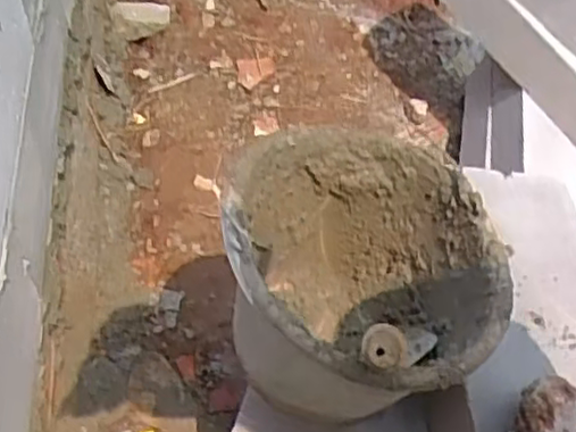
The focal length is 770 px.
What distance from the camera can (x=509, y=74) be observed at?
1372mm

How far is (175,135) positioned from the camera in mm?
1550

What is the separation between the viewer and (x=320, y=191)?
82.0 cm

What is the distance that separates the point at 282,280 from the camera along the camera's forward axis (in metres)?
0.864

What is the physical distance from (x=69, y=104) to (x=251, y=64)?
1.467ft

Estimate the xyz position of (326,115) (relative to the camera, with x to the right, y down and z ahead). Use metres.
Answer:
(0.083, -0.216, 1.654)

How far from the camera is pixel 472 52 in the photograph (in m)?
1.722

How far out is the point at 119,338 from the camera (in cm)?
129.2

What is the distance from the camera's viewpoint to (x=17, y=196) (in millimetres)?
970

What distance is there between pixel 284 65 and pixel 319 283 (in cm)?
91.1

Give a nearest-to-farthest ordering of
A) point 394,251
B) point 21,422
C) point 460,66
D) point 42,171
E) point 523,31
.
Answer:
1. point 394,251
2. point 21,422
3. point 42,171
4. point 523,31
5. point 460,66

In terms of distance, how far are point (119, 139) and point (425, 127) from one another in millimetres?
629

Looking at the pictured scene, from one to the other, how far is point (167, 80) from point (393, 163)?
965 millimetres

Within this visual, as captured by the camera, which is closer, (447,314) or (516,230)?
(447,314)

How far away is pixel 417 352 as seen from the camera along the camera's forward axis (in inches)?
28.09

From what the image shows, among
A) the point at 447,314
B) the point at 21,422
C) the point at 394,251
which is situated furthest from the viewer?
the point at 21,422

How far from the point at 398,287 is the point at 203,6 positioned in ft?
3.816

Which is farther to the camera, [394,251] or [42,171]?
[42,171]

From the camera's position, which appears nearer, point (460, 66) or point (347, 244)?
point (347, 244)

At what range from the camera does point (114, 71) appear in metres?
1.663

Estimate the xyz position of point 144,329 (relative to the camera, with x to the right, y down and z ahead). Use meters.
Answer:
(-0.247, 0.195, 1.317)

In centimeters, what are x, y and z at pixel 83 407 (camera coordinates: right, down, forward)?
(-31.2, 29.2, 115.9)

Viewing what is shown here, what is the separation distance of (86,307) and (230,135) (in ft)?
1.594
